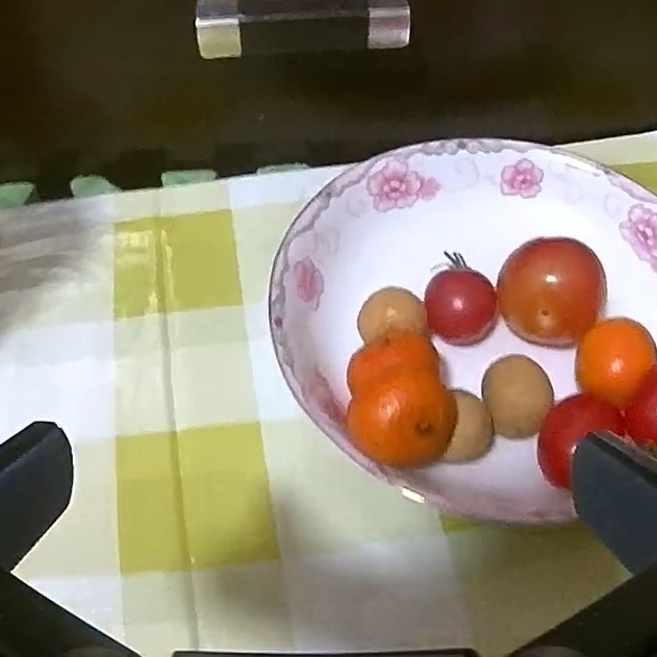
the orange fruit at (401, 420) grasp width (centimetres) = 3.5
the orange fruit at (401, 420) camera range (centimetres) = 23.6
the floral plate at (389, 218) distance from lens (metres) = 0.341
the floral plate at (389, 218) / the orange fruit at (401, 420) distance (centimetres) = 12.5
